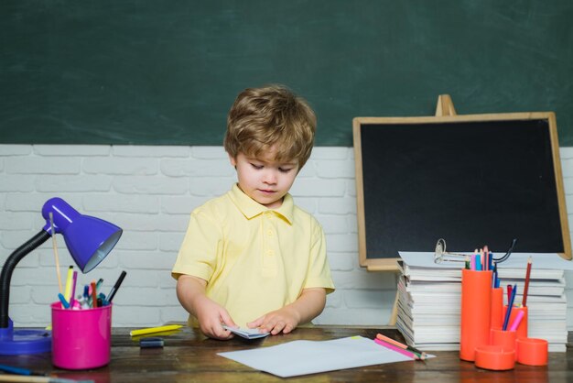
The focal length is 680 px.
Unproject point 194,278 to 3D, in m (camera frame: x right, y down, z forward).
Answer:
(-0.22, 0.20, 1.59)

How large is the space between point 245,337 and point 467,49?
1848mm

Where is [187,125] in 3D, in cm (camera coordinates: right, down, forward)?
(-39, -26, 268)

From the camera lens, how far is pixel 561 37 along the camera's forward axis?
2.71m

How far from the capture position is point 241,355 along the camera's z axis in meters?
1.18

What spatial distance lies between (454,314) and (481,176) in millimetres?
1356

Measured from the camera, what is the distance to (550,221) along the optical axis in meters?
2.47

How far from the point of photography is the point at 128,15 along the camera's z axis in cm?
267

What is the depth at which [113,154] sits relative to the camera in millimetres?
2686

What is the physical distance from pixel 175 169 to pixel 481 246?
1.21m

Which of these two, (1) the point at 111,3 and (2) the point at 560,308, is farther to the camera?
(1) the point at 111,3

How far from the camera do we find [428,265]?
1.28 m

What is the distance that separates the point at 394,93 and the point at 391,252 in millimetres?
662

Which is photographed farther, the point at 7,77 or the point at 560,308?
the point at 7,77

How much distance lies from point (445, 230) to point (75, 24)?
1.63 meters

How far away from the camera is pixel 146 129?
2.68 m

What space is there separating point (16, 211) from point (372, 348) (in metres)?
1.92

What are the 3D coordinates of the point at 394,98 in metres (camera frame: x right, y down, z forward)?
(0.43, -0.37, 2.70)

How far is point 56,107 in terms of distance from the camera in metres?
2.67

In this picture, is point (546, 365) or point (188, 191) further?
point (188, 191)

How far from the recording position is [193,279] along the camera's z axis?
1581 millimetres
